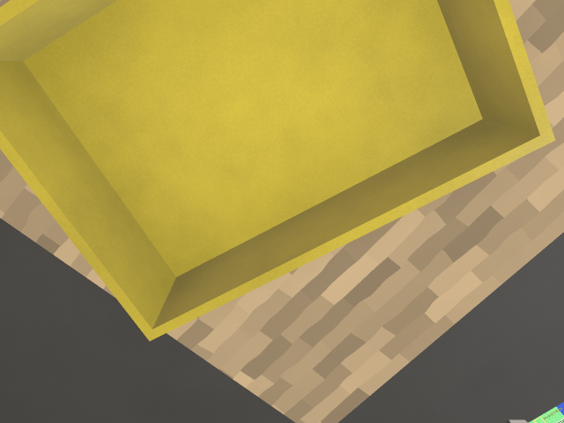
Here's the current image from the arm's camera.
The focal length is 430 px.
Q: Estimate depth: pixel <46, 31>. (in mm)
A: About 161 mm.
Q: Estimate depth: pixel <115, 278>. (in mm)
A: About 166 mm.
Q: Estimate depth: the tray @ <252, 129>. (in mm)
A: About 190 mm.
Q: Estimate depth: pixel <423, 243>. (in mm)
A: About 212 mm.
